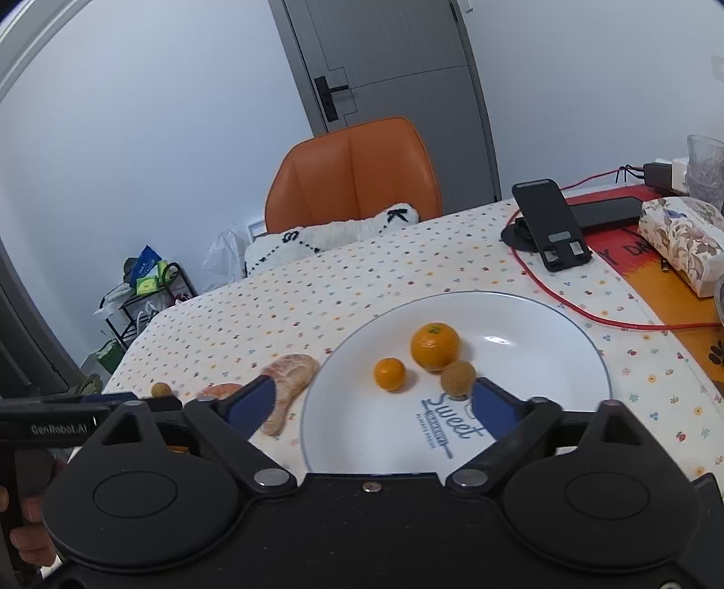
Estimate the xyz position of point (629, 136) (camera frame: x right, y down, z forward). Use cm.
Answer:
(69.3, -43.9, 63.3)

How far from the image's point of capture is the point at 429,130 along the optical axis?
1543 millimetres

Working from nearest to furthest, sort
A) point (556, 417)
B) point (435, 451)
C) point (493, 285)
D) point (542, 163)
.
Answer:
point (556, 417) < point (435, 451) < point (493, 285) < point (542, 163)

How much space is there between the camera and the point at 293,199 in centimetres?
84.5

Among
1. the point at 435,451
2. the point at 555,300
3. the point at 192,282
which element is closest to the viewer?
the point at 435,451

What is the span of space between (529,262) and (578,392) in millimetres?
207

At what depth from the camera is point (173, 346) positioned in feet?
1.44

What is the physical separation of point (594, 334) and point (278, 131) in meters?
1.64

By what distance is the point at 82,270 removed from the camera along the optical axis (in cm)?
168.6

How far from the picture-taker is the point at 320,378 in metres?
0.25

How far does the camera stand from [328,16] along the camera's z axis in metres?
1.18

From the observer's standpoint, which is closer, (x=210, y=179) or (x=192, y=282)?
(x=210, y=179)

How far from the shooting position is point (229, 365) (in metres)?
0.36

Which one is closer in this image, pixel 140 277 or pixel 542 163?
pixel 542 163

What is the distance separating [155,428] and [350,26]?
5.779 feet

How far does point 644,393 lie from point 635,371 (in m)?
0.02

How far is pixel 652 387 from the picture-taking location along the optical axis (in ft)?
0.59

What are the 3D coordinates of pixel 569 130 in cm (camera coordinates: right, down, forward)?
(67.2, -57.2, 90.1)

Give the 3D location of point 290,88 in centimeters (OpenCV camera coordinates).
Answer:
(-39.2, -101.7, 137.5)

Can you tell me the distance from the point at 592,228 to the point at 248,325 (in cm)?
47.3

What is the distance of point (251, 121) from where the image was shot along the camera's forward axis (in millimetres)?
1436

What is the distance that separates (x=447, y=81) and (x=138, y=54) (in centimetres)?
166.2
